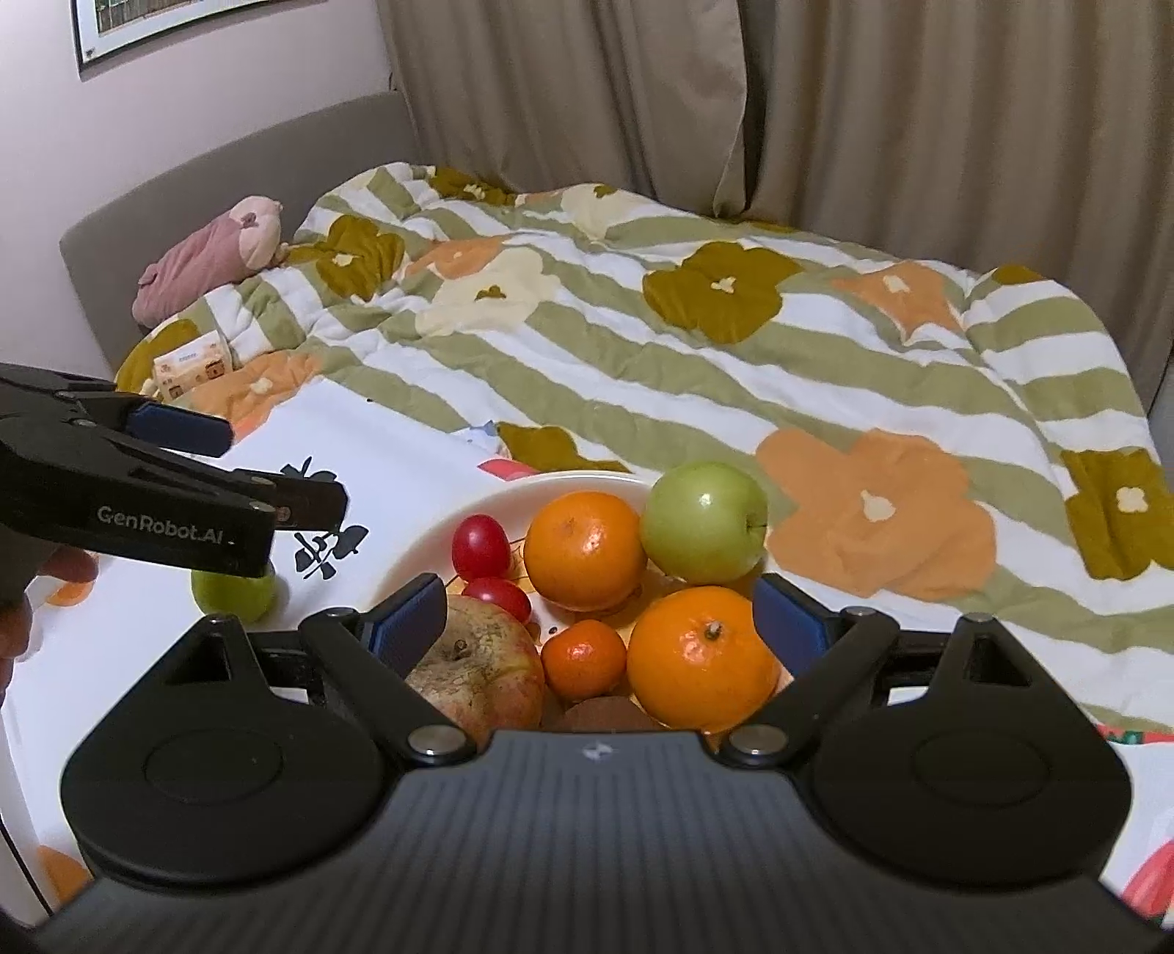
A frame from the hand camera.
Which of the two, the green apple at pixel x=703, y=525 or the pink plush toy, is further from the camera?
Between the green apple at pixel x=703, y=525 and the pink plush toy, the one lying at greater depth is the pink plush toy.
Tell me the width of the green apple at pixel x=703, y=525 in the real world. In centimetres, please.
The green apple at pixel x=703, y=525 is roughly 5.4 cm across.
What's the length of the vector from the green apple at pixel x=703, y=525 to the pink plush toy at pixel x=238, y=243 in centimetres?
The distance of the green apple at pixel x=703, y=525 from the pink plush toy at pixel x=238, y=243 is about 113.2 cm.
